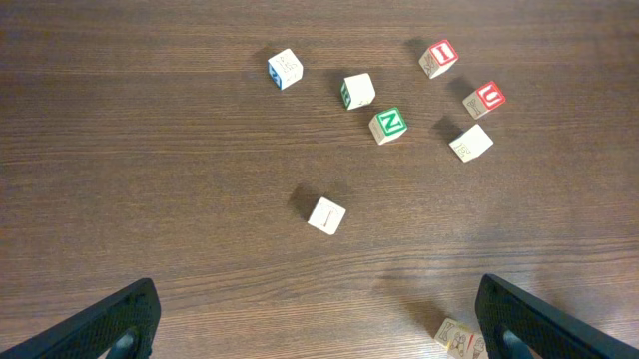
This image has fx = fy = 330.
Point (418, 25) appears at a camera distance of 45cm.
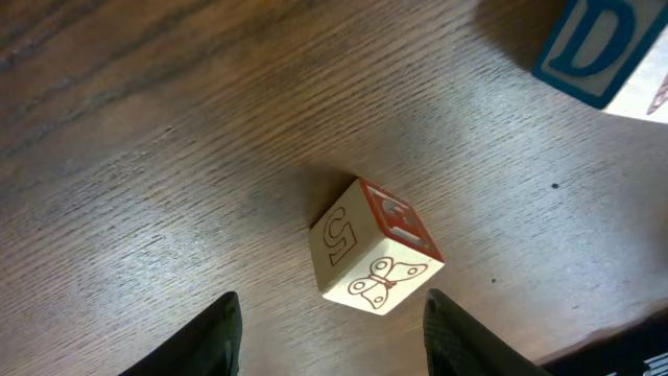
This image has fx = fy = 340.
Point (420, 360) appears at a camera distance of 22cm.
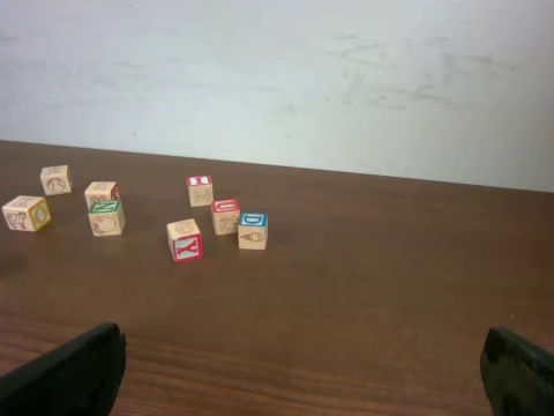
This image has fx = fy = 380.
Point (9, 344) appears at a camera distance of 31cm.
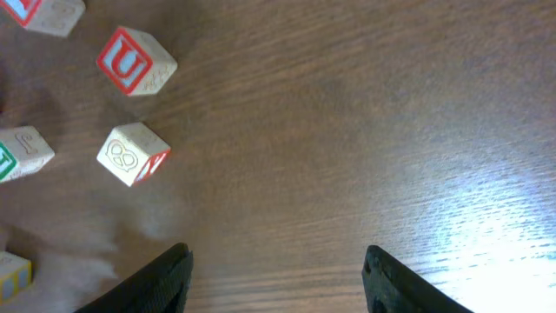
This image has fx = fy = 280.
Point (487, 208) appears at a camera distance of 19cm.
